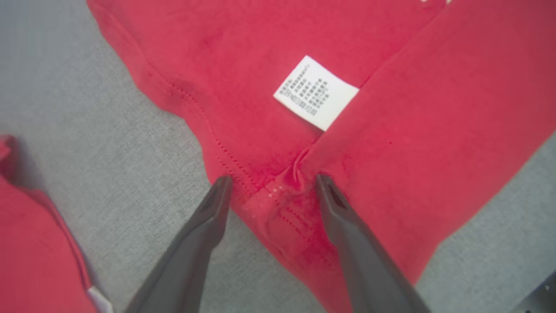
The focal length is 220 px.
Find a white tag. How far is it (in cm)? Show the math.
Pixel: (313, 92)
Opposite edges: (289, 74), (341, 111)
Size in pixels = √((341 - 289)² + (111 - 74)²) = 64 px
Real size ≈ 3.4 cm
Depth = focal length × real size / size in pixels = 220 × 3.4 / 64 = 11.7 cm
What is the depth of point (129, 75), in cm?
12.9
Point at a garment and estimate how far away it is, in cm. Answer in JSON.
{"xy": [446, 121], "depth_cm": 11.0}
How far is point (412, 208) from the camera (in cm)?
10.6
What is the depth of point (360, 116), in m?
0.109
